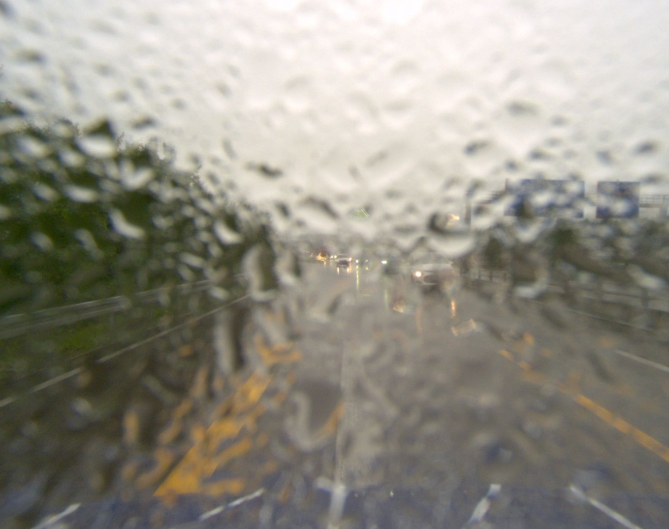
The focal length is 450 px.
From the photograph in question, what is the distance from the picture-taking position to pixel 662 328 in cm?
761

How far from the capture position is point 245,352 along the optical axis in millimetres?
7933

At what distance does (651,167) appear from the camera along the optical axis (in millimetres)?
49043

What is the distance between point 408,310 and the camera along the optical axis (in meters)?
12.6

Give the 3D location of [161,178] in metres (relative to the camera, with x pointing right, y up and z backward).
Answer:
(-8.73, 4.37, -22.86)

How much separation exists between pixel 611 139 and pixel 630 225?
61.6ft

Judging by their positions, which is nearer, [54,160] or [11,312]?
[11,312]

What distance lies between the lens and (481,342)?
813 centimetres

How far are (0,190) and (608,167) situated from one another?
5578cm

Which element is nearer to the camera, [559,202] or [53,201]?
[53,201]

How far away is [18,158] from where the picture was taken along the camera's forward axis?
40.9 feet

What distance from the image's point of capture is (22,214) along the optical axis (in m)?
11.9

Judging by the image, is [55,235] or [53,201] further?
[53,201]

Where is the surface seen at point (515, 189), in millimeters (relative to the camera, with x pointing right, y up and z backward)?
(20531, 8412, -50137)

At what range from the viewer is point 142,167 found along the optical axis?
17.2m

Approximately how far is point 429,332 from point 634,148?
53343 millimetres

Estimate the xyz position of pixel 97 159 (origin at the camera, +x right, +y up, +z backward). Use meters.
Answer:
(-8.18, 3.63, -15.68)

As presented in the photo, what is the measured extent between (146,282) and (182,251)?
356 cm

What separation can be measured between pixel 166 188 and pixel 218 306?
11.3m

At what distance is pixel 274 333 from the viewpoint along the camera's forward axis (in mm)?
9697

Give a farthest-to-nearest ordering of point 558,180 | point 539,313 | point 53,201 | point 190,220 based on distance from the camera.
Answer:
1. point 558,180
2. point 190,220
3. point 53,201
4. point 539,313

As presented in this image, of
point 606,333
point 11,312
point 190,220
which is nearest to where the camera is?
point 606,333

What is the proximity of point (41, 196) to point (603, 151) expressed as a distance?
54.9 metres
